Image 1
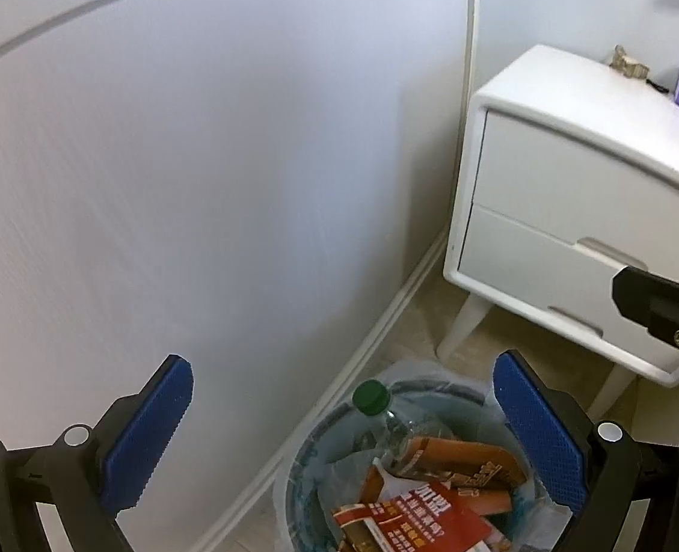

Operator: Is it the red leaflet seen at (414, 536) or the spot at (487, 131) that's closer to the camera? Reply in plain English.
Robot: Of the red leaflet seen at (414, 536) and the spot at (487, 131), the lower depth value goes to the red leaflet seen at (414, 536).
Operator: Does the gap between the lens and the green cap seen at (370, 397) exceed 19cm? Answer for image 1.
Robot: yes
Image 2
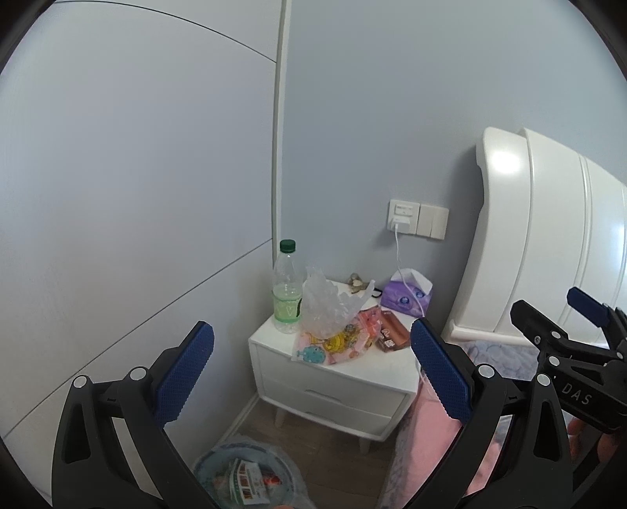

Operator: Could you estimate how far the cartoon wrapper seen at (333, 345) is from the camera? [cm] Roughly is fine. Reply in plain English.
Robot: The cartoon wrapper seen at (333, 345) sits 49cm from the camera.
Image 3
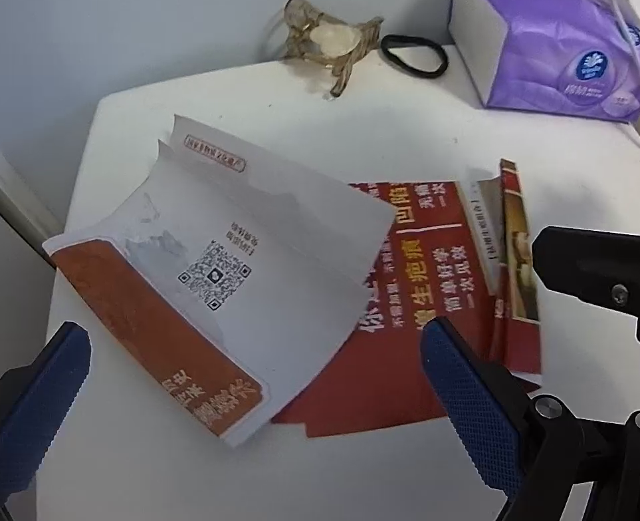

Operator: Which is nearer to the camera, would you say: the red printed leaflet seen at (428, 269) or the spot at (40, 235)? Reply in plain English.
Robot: Checking the red printed leaflet seen at (428, 269) against the spot at (40, 235), the one with less depth is the red printed leaflet seen at (428, 269).
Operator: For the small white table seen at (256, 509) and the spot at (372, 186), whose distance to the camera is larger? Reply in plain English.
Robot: Of the small white table seen at (256, 509) and the spot at (372, 186), the more distant from the viewpoint is the spot at (372, 186).
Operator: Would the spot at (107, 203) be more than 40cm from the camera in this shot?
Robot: no
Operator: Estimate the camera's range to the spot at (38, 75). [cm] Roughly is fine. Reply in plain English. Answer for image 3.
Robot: The camera is separated from the spot at (38, 75) by 24cm.
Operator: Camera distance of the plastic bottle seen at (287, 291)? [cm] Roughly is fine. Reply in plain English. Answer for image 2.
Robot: The image puts the plastic bottle seen at (287, 291) at a depth of 50cm.
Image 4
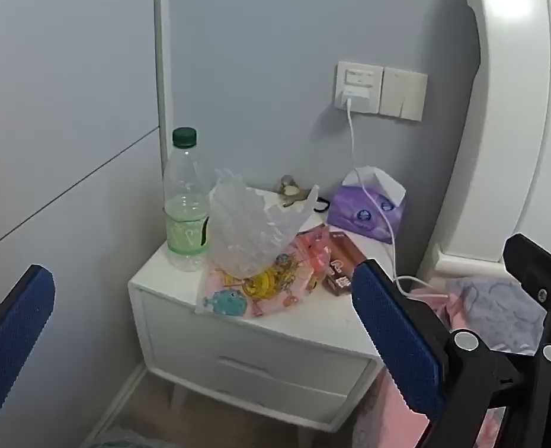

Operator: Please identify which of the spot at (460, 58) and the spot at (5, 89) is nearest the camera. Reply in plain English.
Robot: Of the spot at (460, 58) and the spot at (5, 89), the camera is closer to the spot at (5, 89).
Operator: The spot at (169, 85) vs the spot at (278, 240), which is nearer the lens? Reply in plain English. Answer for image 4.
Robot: Between the spot at (169, 85) and the spot at (278, 240), the lens is nearest to the spot at (278, 240).
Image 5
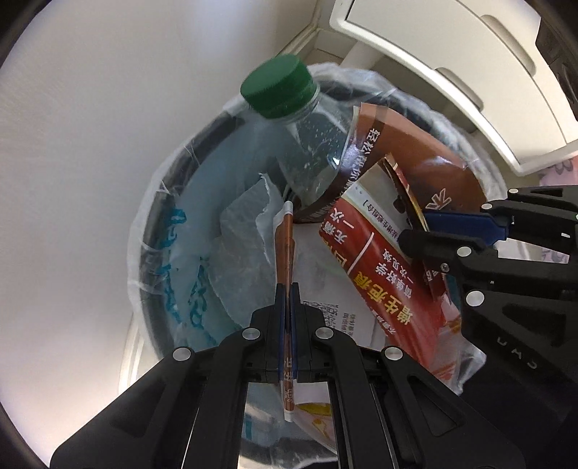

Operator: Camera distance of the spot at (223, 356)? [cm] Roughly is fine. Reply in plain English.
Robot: The spot at (223, 356) is at a depth of 6cm.
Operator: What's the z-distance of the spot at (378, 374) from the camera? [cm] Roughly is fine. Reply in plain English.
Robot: The distance between the lens and the spot at (378, 374) is 6cm.
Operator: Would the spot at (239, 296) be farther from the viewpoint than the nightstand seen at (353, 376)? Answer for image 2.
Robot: yes
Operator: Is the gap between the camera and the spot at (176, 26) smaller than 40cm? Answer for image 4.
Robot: no
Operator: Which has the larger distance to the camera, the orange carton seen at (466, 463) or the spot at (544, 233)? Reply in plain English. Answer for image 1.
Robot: Between the orange carton seen at (466, 463) and the spot at (544, 233), the greater distance from the camera belongs to the spot at (544, 233).
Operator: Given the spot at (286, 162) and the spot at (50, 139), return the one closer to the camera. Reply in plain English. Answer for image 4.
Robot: Of the spot at (286, 162) and the spot at (50, 139), the camera is closer to the spot at (50, 139).
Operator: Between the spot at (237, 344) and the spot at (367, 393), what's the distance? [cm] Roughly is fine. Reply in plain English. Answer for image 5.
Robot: The distance of the spot at (237, 344) from the spot at (367, 393) is about 5cm.
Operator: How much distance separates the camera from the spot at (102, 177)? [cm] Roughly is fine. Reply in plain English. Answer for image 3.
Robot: The spot at (102, 177) appears at a camera distance of 22cm.
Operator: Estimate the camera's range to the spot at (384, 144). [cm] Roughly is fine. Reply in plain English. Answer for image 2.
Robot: From the look of it, the spot at (384, 144) is 56cm from the camera.
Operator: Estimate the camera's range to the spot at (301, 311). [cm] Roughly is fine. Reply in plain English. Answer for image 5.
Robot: The range from the camera to the spot at (301, 311) is 9cm.
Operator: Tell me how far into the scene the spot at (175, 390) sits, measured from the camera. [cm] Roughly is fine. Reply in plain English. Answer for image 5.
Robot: The camera sees the spot at (175, 390) at a depth of 5cm.
